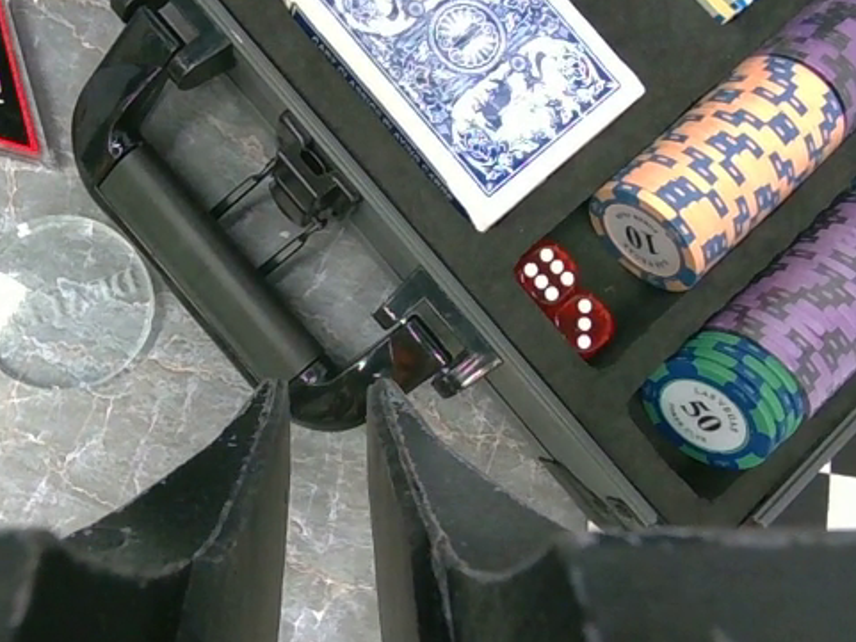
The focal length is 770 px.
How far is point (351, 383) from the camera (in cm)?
23.3
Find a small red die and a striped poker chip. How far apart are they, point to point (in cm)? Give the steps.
Small red die: pixel (547, 267), depth ≈ 22.8 cm
Striped poker chip: pixel (741, 152), depth ≈ 21.7 cm
Offset across the image ≈ 6.1 cm
Depth offset = 22.8 - 21.7 = 1.1 cm
Straight-line distance = √(offset across the image² + depth offset²) = √(6.1² + 1.1²) = 6.2 cm
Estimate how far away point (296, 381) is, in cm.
24.0
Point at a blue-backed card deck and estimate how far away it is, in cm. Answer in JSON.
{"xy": [493, 80], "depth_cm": 22.1}
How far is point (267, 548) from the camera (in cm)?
9.6
